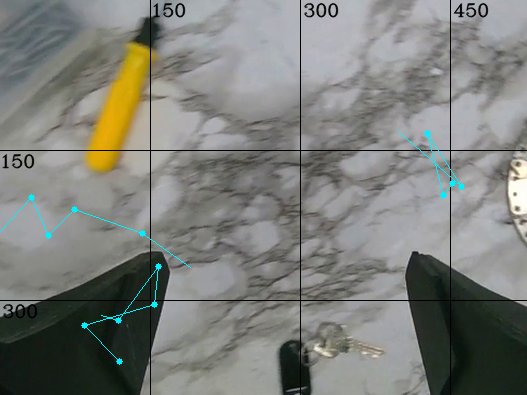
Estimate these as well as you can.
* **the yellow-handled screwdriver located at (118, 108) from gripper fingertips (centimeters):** 17.4
